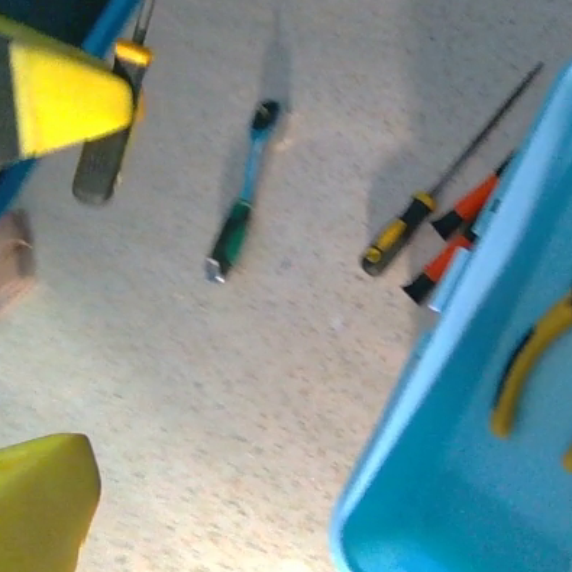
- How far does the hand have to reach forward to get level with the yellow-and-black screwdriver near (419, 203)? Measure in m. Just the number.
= 0.263
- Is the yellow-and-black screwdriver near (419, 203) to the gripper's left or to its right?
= right
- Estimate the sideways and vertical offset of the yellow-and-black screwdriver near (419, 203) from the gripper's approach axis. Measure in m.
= 0.032 to the right and 0.057 down
